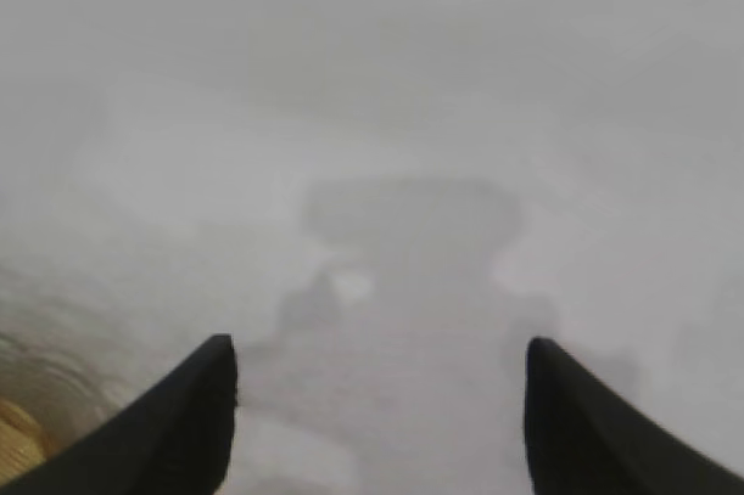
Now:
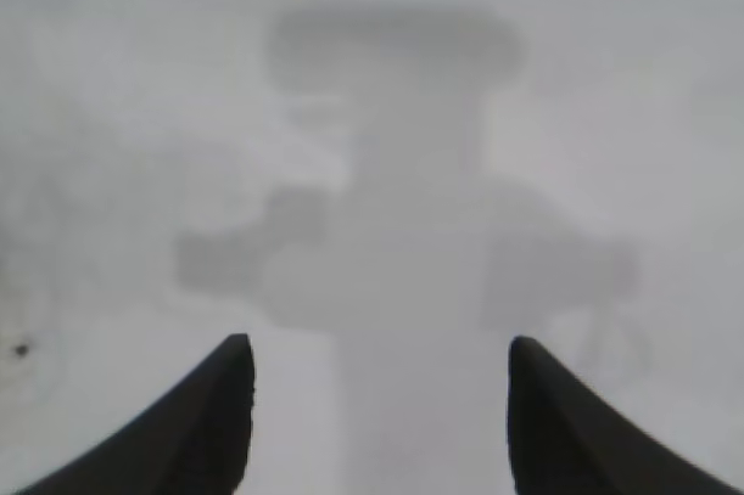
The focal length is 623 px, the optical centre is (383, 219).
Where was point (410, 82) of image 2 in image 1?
[534, 299]
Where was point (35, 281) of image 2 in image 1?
hidden
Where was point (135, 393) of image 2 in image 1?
out of view
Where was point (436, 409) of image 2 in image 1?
out of view
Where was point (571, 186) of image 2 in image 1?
[688, 411]
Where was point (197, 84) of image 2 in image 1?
[341, 287]
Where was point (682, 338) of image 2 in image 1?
out of view
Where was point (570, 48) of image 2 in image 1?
[683, 281]
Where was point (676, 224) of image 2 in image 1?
out of view
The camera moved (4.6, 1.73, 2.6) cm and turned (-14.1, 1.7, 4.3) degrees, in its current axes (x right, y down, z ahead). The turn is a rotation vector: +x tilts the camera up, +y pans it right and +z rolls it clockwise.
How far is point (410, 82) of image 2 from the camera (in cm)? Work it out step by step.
In image 1: (534, 299)
Lens distortion: small
Corrected for the turn = (534, 299) rotated by (14.1, -1.7, -4.3) degrees = (514, 134)
Parallax in x = 514 - 410 = 104 px
Pixels from centre = 514 - 383 = 131 px
Depth = (focal length × move right - pixels from centre × move ahead) / parallax = (623 × 4.6 - 131 × 2.6) / 104 = (2865.8 - 340.6) / 104 = 2525.2 / 104 = 24.3 cm
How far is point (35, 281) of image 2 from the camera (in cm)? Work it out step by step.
In image 1: hidden, so can't triangulate
Depth by eye ≈ 25.6 cm
